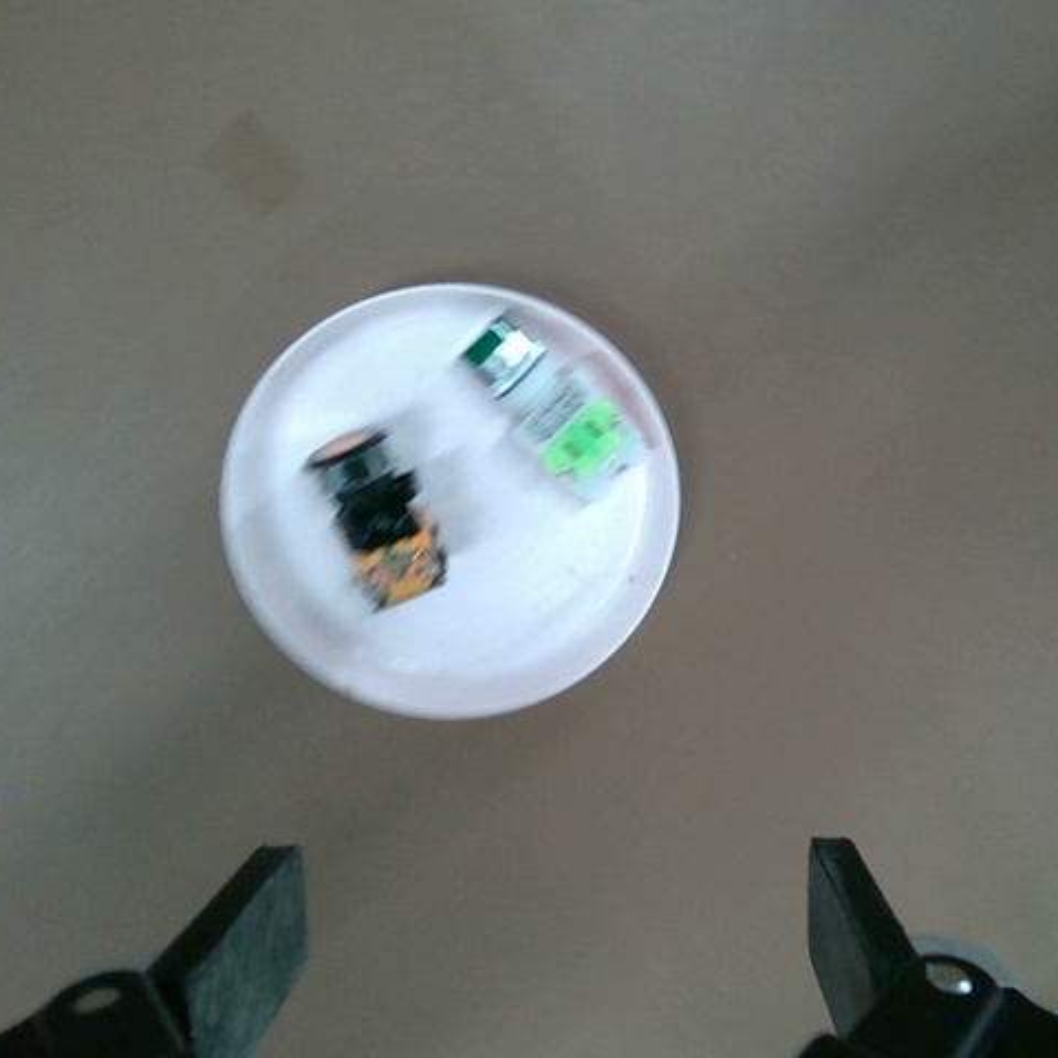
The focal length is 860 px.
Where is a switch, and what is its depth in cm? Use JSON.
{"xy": [380, 527], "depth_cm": 33.7}
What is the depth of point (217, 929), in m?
0.120
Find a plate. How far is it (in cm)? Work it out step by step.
Location: (508, 607)
Edge pixels: (221, 502), (679, 502)
Size in the image = 679 - 221 = 458 px
Real size: about 18.8 cm
Depth = focal length * real size / size in the image = 860 * 18.8 / 458 = 35.3 cm
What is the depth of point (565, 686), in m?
0.385
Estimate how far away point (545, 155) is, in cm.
33.2
